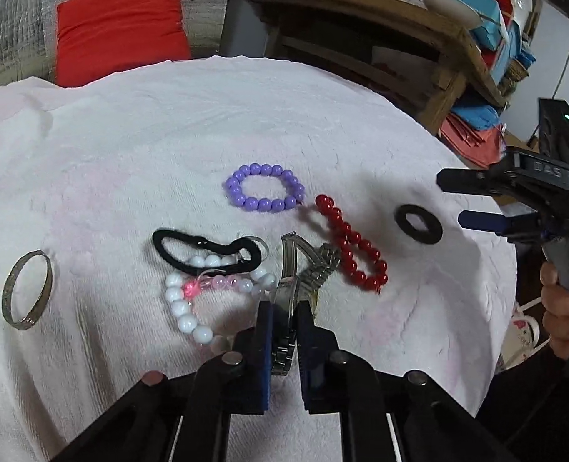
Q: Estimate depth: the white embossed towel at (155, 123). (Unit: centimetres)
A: about 23.6 cm
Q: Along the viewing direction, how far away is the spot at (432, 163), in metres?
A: about 0.331 m
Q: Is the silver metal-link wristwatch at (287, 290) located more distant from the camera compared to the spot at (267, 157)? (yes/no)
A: no
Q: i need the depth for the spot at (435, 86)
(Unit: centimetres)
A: about 50.9 cm
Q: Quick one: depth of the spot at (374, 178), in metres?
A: about 0.250 m
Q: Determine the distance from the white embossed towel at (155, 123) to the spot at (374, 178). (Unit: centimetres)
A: about 24.2 cm
